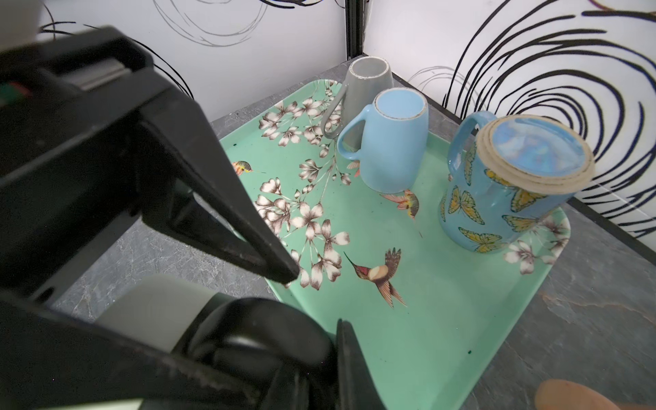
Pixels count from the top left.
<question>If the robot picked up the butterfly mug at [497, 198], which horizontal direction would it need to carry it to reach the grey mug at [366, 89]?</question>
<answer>Left</answer>
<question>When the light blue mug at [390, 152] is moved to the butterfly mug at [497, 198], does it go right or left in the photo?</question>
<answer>Right</answer>
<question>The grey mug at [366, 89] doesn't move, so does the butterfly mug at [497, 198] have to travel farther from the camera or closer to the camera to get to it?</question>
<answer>Farther</answer>
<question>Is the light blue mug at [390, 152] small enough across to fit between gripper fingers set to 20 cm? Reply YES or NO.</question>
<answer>YES</answer>
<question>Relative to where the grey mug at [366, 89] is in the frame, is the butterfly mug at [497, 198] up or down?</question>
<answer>Down</answer>
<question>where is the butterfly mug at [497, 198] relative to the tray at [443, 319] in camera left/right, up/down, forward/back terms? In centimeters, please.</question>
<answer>2.7 cm to the right, 11.5 cm up and 3.6 cm back</answer>
